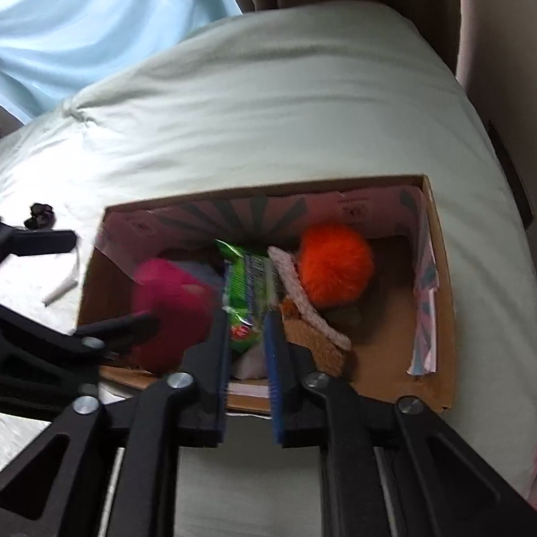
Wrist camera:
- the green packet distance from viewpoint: 9 inches
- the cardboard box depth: 9 inches
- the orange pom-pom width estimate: 2 inches
